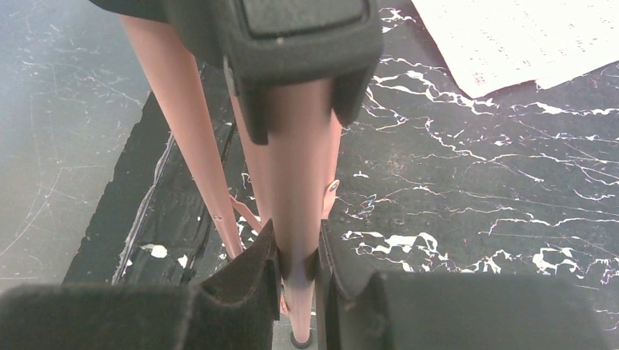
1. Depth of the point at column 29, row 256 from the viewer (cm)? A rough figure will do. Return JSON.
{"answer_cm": 35}
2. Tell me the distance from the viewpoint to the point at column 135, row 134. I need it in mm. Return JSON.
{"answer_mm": 416}
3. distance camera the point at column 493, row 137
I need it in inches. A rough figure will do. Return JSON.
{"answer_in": 16}
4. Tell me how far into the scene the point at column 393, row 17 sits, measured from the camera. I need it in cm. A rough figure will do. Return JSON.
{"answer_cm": 49}
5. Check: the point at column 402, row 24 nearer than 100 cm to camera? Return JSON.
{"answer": true}
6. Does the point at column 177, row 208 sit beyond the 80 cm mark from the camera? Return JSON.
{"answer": false}
